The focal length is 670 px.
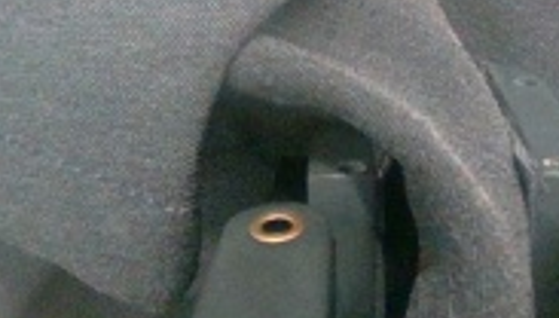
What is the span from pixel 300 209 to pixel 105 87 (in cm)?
2.7

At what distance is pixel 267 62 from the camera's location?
0.080 metres

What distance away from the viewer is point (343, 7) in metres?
0.086

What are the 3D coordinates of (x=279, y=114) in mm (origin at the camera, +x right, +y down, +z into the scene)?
(0, -6, 86)

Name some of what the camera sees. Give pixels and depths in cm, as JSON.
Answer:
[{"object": "grey fabric", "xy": [441, 175], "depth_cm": 7.4}]

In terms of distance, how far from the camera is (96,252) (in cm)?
8.1

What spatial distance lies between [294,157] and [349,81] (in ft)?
0.052

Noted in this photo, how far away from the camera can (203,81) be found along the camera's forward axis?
8.0 centimetres

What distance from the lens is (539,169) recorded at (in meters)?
0.074

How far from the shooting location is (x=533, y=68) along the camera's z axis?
10.5cm

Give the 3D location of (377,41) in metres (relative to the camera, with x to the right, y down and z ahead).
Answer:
(0.013, -0.015, 0.084)

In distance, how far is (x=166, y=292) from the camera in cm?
8.2

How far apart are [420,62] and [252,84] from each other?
2.2 cm

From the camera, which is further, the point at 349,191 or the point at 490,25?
the point at 490,25

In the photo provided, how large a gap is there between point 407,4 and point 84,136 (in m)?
0.043

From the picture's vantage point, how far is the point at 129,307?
8.3 centimetres

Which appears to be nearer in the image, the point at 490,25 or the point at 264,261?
the point at 264,261
